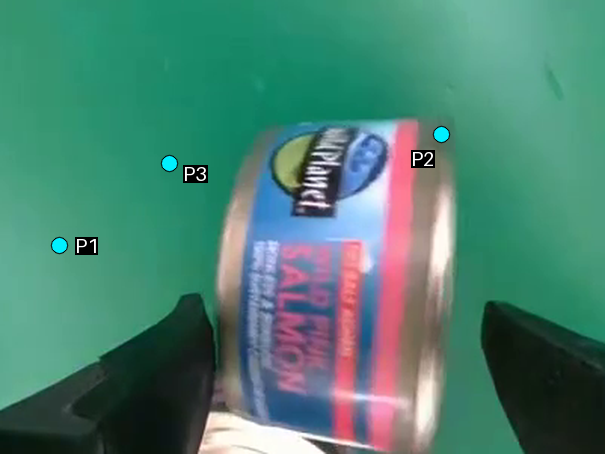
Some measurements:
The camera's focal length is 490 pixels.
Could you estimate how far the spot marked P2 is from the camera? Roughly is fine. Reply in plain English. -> The range from the camera to the spot marked P2 is 10 cm.
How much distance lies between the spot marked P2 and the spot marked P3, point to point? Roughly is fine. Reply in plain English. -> The spot marked P3 lies at a distance from the spot marked P2 of about 10 cm.
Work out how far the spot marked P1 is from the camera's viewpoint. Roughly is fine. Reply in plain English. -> The spot marked P1 lies at roughly 18 cm from the camera.
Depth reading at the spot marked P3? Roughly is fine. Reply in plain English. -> The depth of the spot marked P3 is 17 cm.
